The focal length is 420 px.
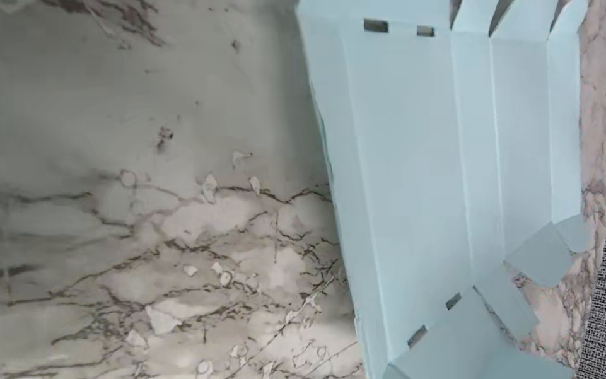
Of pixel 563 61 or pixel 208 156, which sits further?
pixel 563 61

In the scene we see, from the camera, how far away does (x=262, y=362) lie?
0.178 meters

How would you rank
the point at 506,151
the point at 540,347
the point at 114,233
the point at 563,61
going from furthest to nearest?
the point at 540,347, the point at 563,61, the point at 506,151, the point at 114,233

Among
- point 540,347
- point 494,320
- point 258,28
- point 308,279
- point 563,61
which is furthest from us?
point 540,347

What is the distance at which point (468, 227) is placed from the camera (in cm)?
26.0

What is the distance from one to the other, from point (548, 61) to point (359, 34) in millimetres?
208

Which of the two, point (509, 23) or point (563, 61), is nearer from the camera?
point (509, 23)

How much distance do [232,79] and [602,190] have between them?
0.480 meters

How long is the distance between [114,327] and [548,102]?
1.086ft

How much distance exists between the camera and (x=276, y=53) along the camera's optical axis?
0.176m

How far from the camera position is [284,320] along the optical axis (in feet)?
0.604

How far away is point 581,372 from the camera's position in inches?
20.34

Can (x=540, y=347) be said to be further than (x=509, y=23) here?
Yes

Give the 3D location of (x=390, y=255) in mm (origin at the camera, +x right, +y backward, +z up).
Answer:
(46, -213, -33)

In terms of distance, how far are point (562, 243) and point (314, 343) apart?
0.257 metres

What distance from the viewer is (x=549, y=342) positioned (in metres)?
0.388

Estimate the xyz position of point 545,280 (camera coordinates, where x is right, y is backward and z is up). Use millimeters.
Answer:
(188, -298, -66)

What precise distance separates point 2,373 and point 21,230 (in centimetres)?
3.7

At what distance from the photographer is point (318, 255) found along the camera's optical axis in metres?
0.194

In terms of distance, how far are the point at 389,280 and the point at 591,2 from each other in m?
0.354

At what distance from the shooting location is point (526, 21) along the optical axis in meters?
0.285

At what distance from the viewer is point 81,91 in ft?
0.449

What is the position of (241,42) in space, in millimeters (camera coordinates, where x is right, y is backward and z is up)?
(-21, -167, 49)
